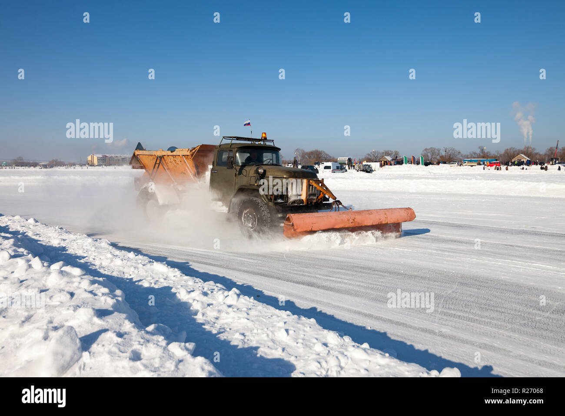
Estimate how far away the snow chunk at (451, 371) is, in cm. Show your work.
Opposite edges: (439, 373), (460, 373)
True size ≈ 16.3 cm
Size in pixels = 460 − 439 = 21 px
Focal length ≈ 360 px
Distance from the camera = focal length × true size ÷ size in pixels = 360 × 16.3 ÷ 21 = 279.4 cm
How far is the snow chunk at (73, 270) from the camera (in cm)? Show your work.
Opposite edges: (62, 266), (84, 274)
True size ≈ 29.5 cm
Size in pixels = √((84 − 62)² + (274 − 266)²) = 23 px
Distance from the camera = focal length × true size ÷ size in pixels = 360 × 29.5 ÷ 23 = 461.7 cm
